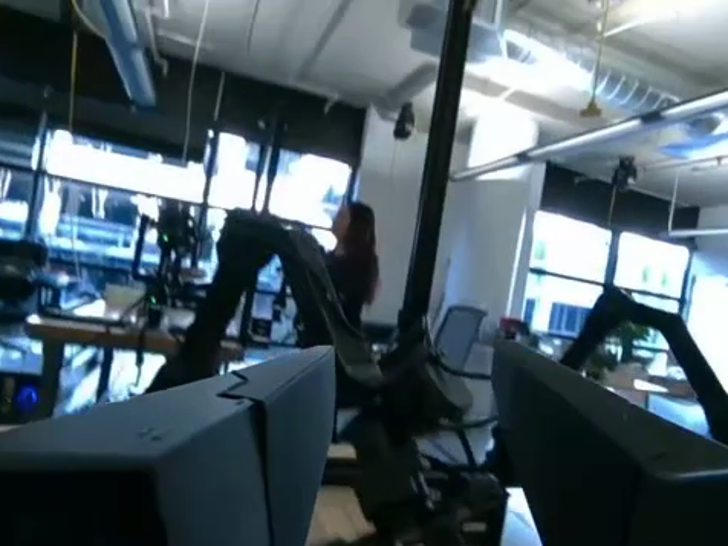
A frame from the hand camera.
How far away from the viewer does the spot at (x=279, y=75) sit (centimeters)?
480 centimeters.

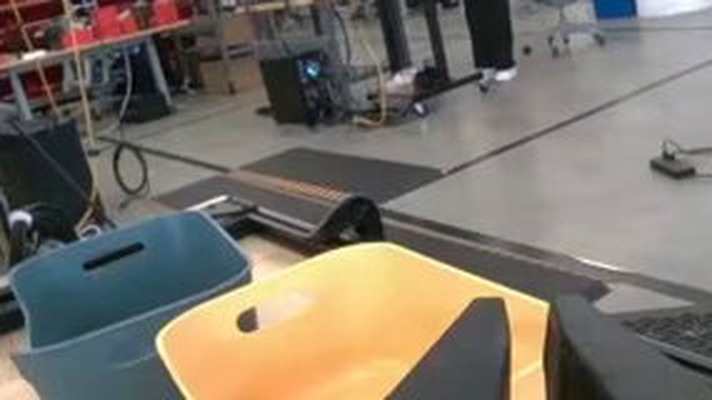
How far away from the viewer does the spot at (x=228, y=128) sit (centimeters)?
529 centimeters.

